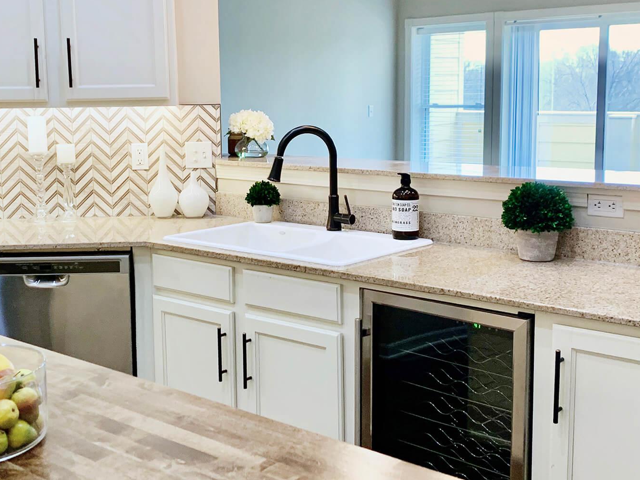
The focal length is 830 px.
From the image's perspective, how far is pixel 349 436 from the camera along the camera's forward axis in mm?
2735

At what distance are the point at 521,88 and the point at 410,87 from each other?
96cm

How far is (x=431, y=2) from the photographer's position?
289 inches

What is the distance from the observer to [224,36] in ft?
18.0

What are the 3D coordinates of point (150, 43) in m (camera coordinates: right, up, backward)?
(-0.72, 0.83, -3.48)

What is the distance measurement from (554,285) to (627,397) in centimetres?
40

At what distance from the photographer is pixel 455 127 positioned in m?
7.66

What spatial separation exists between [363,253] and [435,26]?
4795 millimetres

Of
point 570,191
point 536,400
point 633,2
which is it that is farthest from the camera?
point 633,2

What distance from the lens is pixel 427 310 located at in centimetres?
247

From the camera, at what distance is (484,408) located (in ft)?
8.09

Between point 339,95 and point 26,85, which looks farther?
point 339,95

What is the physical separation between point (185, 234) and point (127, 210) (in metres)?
0.74

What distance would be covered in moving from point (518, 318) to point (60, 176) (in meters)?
2.42

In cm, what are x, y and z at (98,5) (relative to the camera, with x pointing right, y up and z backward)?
(-93, 98, -343)

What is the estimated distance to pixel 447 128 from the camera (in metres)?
7.69

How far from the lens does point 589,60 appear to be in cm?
704

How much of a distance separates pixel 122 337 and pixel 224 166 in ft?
3.12

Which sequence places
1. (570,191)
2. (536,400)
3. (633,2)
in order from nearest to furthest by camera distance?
(536,400) < (570,191) < (633,2)

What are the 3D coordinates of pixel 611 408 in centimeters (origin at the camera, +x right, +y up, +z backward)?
(73, -42, -214)

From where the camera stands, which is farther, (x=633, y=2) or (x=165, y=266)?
(x=633, y=2)

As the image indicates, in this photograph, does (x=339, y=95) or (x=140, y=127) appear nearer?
(x=140, y=127)

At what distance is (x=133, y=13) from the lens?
3.45 metres
